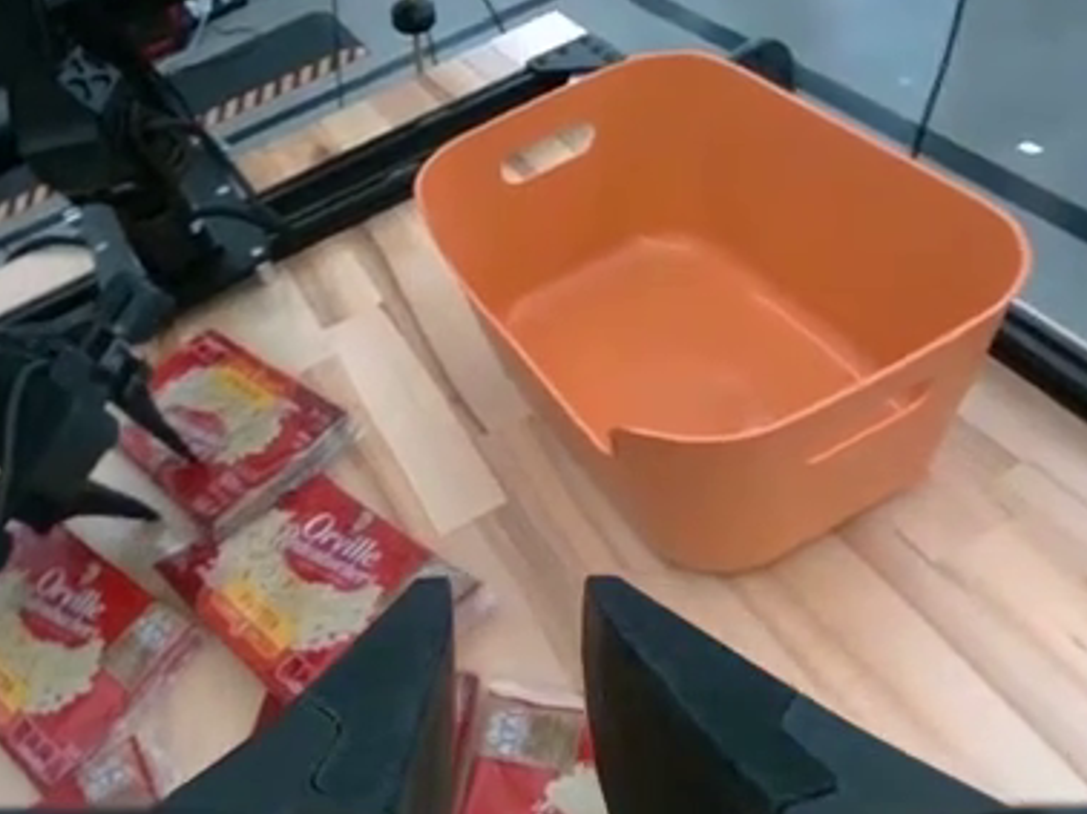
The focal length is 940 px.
> How wide is the basket located at (x=743, y=283), so I know how far to open the claw in centimetres? Return JSON.
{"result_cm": 19.8}
> Give me the depth of the popcorn bag located at (x=53, y=645). (in centimetres) Return JSON.
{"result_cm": 49.3}
> distance from the popcorn bag located at (x=53, y=645) to the basket located at (x=743, y=283) in centimetres? Return JSON.
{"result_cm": 43.8}
> At what distance from the camera does the basket located at (x=743, y=283) appear in centimetres? Return JSON.
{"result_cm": 55.1}
